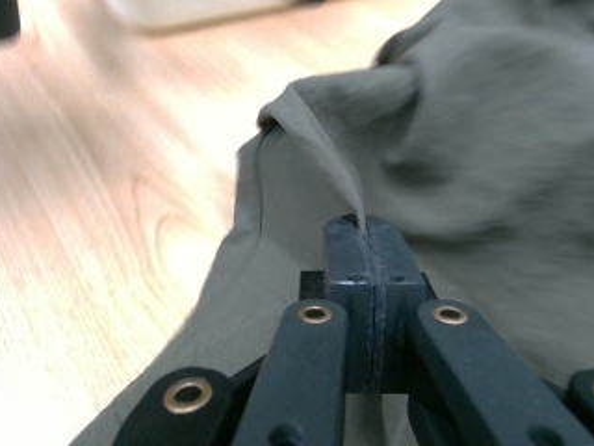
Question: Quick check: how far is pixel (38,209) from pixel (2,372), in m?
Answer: 0.072

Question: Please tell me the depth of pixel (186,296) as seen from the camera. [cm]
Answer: 15.7

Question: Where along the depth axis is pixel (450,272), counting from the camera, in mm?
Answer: 122

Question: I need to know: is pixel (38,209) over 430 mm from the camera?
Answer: No.

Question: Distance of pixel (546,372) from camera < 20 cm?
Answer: Yes.

